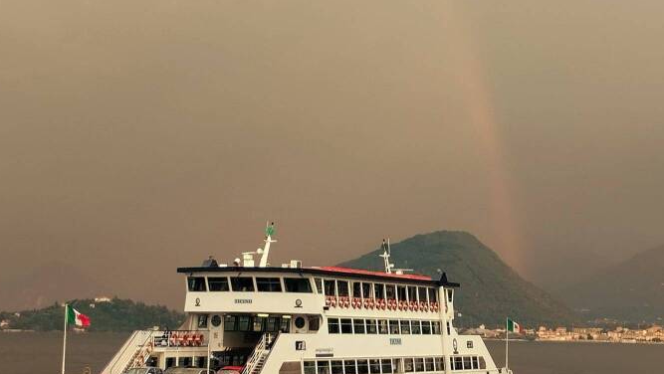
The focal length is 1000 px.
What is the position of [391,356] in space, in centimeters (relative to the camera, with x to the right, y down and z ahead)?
(331, 943, 5578)

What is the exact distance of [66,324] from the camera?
50.8 meters

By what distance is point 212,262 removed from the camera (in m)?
50.9

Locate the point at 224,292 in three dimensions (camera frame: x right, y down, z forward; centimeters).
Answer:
(-532, 527, 4995)

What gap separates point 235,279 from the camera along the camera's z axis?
50.3 metres

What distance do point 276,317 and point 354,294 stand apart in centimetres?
448

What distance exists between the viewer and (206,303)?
1977 inches

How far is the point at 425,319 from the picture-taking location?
197ft

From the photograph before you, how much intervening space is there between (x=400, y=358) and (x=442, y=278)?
6825 millimetres

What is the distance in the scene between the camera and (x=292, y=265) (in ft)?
164

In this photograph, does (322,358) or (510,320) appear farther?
(510,320)

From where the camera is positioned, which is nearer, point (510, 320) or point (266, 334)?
point (266, 334)

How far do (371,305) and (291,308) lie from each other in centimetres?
646

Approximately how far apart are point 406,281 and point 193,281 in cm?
1347

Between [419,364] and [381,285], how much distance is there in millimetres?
5862

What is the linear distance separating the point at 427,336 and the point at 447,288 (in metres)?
4.00

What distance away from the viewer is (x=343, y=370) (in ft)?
169

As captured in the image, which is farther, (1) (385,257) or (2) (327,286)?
(1) (385,257)

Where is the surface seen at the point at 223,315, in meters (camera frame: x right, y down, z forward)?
(-5.56, 6.63, 51.79)

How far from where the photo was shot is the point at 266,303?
49664 mm

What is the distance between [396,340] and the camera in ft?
185
